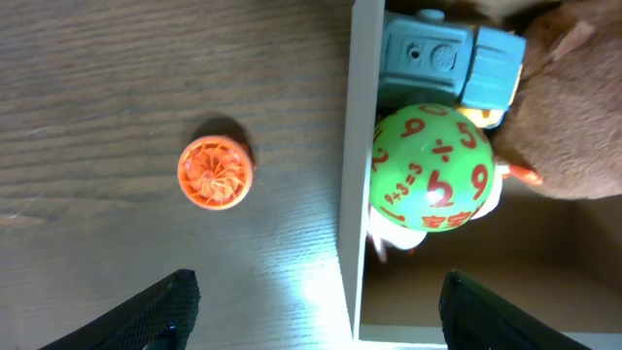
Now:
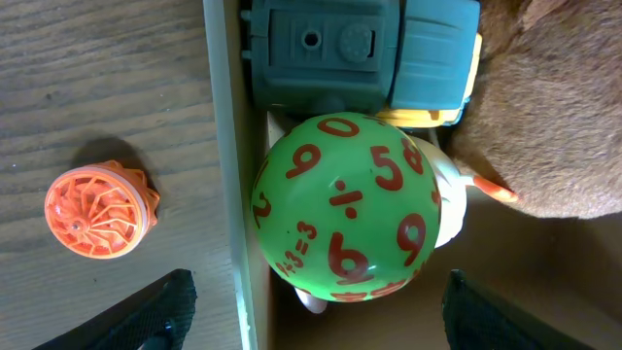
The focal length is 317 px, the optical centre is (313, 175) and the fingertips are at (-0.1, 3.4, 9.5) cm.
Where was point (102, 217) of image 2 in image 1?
[222, 174]
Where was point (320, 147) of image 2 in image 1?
[423, 120]
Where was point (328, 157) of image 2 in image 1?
[429, 126]
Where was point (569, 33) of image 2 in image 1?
[585, 64]
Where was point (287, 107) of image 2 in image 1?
[384, 100]
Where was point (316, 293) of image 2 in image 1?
[410, 217]
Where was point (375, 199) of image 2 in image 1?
[460, 152]
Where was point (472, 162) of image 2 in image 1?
[508, 156]
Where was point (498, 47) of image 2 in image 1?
[533, 71]
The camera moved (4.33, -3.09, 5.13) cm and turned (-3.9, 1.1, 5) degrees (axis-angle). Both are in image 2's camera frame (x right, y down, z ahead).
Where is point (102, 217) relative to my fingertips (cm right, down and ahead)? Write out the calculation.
Match in image 1: (222, 174)
Lens distortion: small
With the camera's turn undone = (222, 174) rotated by (3.9, -1.1, -5) degrees = (215, 161)
Disparity in x = 215 - 102 = 113 px
Pixels from centre = 215 - 313 = -98 px
Depth = (focal length * move right - pixels from centre * move ahead) / disparity = (317 * 4.33 - (-98) * 5.13) / 113 = (1372.61 - (-502.74)) / 113 = 1875.35 / 113 = 16.6 cm
Right of the camera ~ -11.3 cm
Down from the camera ~ 2.2 cm
From the fingertips = (right, down, depth) - fingertips = (-11.3, 2.2, 16.6) - (-0.1, 3.4, 9.5) = (-11.2, -1.2, 7.1) cm
Would closing now pinch that exact spot? no
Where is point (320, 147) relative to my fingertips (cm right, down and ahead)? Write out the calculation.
Match in image 1: (423, 120)
Lens distortion: small
With the camera's turn undone = (423, 120) rotated by (3.9, -1.1, -5) degrees = (412, 89)
Disparity in x = 412 - 320 = 92 px
Pixels from centre = 412 - 313 = 99 px
Depth = (focal length * move right - pixels from centre * move ahead) / disparity = (317 * 4.33 - 99 * 5.13) / 92 = (1372.61 - 507.87) / 92 = 864.74 / 92 = 9.4 cm
Right of the camera = (x - centre x) * depth / focal length = (320 - 313) * 9.4 / 317 = 0.2 cm
Down from the camera = (y - centre y) * depth / focal length = (147 - 175) * 9.4 / 317 = -0.8 cm
From the fingertips = (right, down, depth) - fingertips = (0.2, -0.8, 9.4) - (-0.1, 3.4, 9.5) = (0.3, -4.2, -0.1) cm
Would closing now pinch that exact spot? no
